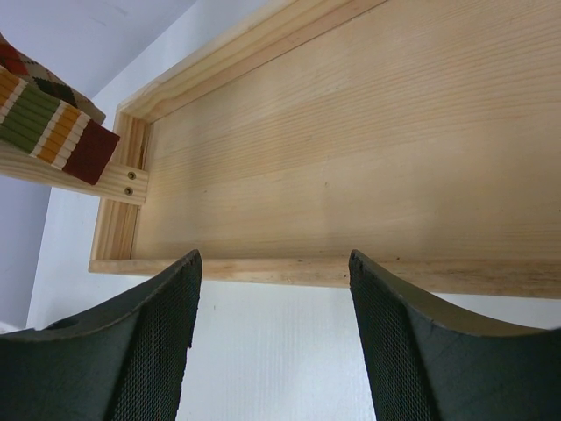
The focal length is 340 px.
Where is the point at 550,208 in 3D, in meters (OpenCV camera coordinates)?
(0.139, -0.002, 0.174)

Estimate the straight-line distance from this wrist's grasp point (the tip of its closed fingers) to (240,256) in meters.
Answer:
0.176

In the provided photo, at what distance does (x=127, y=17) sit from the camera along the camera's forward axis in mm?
567

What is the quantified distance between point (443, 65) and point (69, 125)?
35.4cm

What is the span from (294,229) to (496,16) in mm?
197

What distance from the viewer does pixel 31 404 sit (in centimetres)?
5.2

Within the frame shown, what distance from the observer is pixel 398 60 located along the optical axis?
0.251 m

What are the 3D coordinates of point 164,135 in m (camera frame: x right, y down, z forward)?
(-0.158, -0.104, 0.470)

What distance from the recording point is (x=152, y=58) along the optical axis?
0.570m

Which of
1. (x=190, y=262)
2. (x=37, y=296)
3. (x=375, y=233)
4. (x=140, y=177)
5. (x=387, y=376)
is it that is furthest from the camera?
(x=37, y=296)

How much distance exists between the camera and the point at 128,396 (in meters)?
0.077

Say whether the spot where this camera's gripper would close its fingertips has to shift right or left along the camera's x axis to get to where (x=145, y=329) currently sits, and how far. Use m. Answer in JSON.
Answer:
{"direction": "left", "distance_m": 0.032}

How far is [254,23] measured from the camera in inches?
11.89

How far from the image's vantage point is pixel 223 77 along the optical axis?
0.382 metres

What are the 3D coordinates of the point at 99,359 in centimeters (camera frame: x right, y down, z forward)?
(-3.4, 2.8, 6.4)

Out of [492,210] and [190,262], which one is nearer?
[190,262]

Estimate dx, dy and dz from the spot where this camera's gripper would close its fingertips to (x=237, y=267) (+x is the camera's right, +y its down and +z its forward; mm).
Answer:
(-29, 21, 104)

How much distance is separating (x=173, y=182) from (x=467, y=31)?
341mm

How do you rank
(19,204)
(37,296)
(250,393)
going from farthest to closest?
(19,204)
(37,296)
(250,393)

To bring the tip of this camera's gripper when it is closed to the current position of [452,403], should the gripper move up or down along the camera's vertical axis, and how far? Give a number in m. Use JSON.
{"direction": "down", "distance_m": 0.017}

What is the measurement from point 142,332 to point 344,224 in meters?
0.190

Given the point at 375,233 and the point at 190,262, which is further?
the point at 375,233

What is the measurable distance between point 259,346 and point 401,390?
8.68 inches

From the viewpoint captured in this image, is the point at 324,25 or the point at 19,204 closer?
the point at 324,25

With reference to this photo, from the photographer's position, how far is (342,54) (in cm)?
28.7

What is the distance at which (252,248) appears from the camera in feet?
1.025

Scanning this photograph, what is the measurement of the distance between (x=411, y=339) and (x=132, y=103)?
469 millimetres
